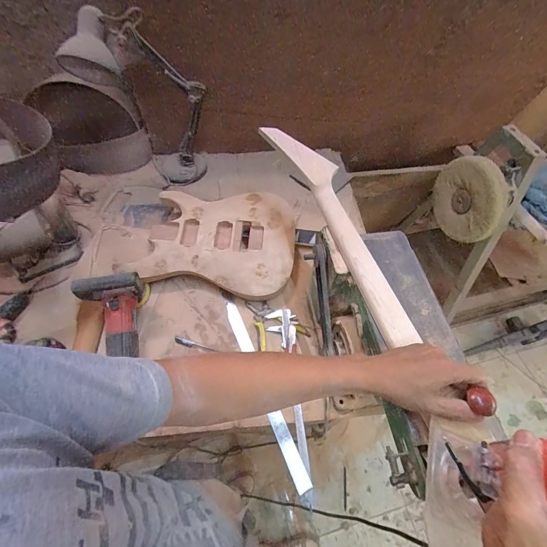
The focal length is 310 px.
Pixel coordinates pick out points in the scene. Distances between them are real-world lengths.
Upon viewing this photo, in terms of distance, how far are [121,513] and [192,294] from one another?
1.894 feet

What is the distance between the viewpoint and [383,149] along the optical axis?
118.3cm

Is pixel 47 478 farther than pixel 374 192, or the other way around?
pixel 374 192

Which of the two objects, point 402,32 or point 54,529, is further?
point 402,32

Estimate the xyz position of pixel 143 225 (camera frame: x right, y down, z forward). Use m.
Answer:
(-0.373, -0.138, 0.883)

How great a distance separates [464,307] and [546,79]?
88.0 centimetres

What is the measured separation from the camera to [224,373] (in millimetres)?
348

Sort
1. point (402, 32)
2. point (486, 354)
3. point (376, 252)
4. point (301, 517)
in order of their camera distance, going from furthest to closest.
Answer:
point (486, 354)
point (301, 517)
point (402, 32)
point (376, 252)

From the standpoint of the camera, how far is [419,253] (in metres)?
1.67

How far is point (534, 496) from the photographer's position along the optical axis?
0.22 metres

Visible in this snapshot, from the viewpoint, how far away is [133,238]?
0.87 meters

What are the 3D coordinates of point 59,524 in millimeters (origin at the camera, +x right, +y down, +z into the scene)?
(-128, 151, 185)

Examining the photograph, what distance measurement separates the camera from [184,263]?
753mm

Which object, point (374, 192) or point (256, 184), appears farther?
point (374, 192)

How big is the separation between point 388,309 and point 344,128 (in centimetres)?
84.7

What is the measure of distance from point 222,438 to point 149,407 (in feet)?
3.46

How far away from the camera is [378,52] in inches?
34.30

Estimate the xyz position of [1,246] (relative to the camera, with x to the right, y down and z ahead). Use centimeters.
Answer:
(-50.6, -4.9, 57.3)

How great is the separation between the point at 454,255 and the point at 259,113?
3.919ft

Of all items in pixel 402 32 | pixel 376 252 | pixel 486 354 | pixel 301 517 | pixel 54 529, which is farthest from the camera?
pixel 486 354

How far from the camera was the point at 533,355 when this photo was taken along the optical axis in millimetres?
1442

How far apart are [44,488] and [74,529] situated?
0.03 metres

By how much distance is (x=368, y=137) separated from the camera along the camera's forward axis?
3.688 ft
